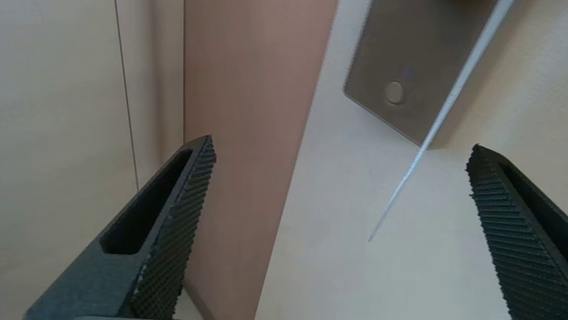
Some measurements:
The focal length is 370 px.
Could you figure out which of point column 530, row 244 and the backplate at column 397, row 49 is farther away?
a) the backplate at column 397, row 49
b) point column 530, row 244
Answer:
a
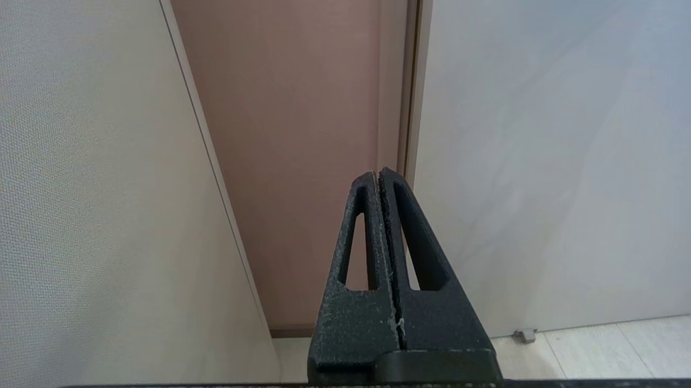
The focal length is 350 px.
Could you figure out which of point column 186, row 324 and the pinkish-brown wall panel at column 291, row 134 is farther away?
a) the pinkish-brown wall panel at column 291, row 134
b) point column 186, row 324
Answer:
a
